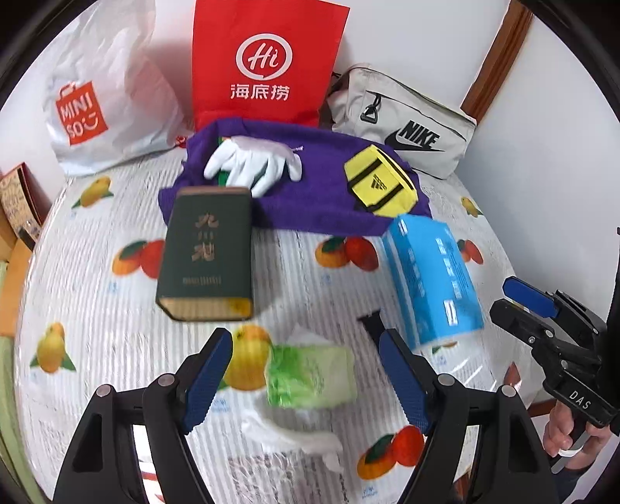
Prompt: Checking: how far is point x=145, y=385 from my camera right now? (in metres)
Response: Approximately 0.162 metres.

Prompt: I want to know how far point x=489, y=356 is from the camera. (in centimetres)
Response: 25.5 centimetres.

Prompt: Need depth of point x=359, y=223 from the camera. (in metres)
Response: About 0.284 metres.

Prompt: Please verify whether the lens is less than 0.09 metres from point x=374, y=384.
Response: No

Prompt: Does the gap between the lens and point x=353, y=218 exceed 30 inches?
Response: No

